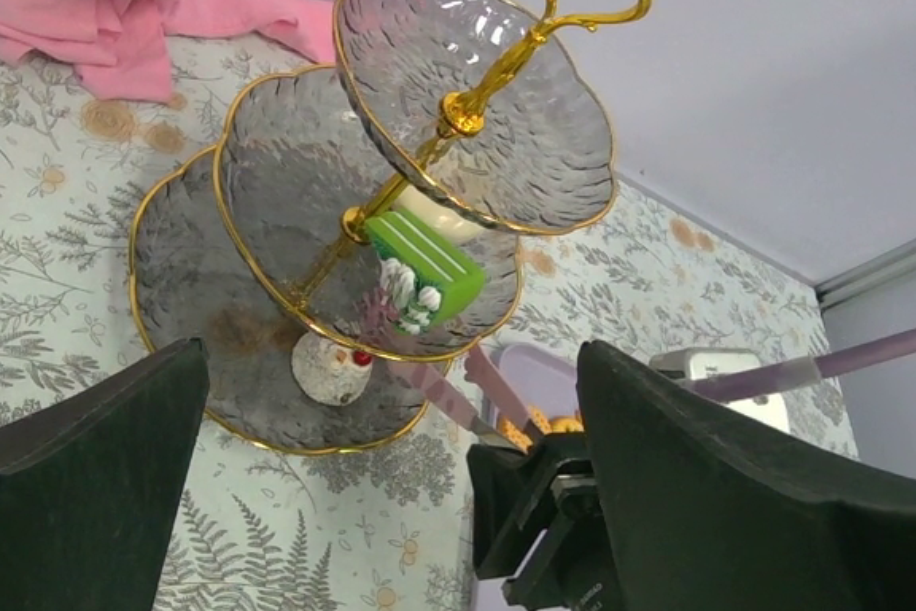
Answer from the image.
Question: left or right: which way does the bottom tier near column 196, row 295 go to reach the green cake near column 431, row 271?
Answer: right

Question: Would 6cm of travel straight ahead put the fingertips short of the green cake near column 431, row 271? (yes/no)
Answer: Yes

